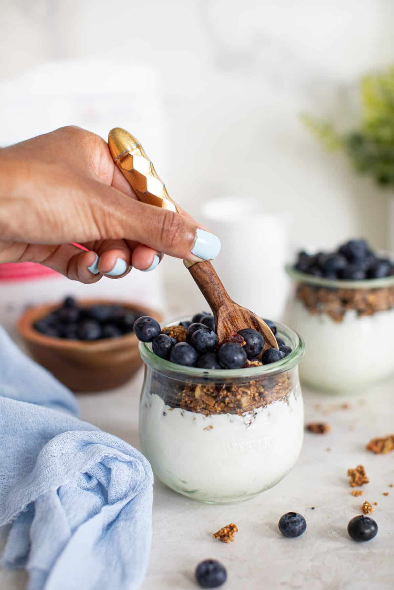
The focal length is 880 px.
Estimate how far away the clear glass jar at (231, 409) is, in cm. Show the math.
Endpoints: (275, 323), (274, 485)
True size ~ 6.8 cm
Size in the image = sqrt((275 - 274)**2 + (485 - 323)**2) = 162 px
Distance from the camera = focal length * true size / size in the image = 880 * 6.8 / 162 = 36.9 cm
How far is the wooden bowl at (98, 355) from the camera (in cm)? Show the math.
Endpoints: (18, 320), (161, 320)
True size ~ 7.9 cm
Size in the image = 161 - 18 = 143 px
Distance from the camera = focal length * true size / size in the image = 880 * 7.9 / 143 = 48.6 cm
